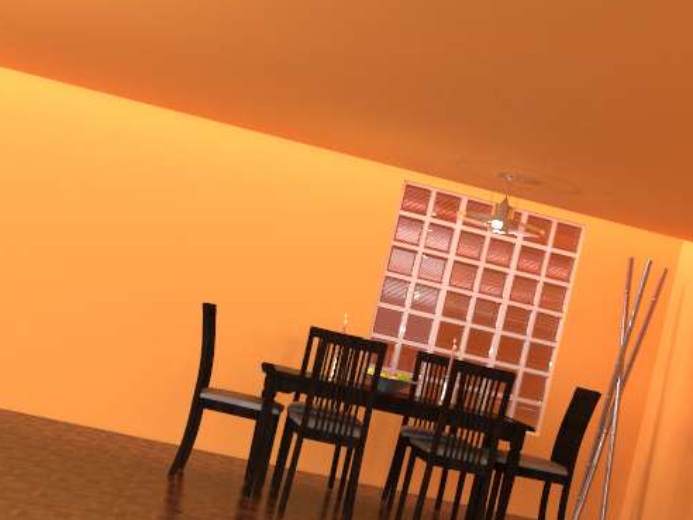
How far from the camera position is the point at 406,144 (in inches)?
229

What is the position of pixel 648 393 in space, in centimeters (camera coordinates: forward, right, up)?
(712, 176, -78)

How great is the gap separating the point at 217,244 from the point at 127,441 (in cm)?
118

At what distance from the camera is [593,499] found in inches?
278

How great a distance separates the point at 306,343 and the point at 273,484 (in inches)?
44.6

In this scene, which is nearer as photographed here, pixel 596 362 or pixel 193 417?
pixel 193 417

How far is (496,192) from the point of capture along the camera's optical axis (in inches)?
262

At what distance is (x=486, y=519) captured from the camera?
5.75 meters

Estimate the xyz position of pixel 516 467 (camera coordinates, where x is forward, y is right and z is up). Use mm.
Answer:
(5627, 774, -946)

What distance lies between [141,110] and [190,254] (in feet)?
2.67

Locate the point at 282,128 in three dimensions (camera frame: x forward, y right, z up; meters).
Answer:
(6.27, -0.31, 0.64)

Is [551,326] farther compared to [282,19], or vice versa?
[551,326]

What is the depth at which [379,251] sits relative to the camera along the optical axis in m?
7.04

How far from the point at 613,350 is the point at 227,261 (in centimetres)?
225

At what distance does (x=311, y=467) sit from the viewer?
22.8 feet

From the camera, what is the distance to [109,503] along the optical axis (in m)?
4.65

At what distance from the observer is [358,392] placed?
219 inches

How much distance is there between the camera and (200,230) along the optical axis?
22.9 ft

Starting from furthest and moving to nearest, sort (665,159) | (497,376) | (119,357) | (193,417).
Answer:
(119,357), (193,417), (497,376), (665,159)

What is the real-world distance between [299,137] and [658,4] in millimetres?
3646

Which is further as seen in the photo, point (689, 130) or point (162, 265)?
point (162, 265)

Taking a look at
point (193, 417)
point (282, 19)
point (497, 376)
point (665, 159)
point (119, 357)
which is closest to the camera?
point (282, 19)

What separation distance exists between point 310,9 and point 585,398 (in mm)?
2931
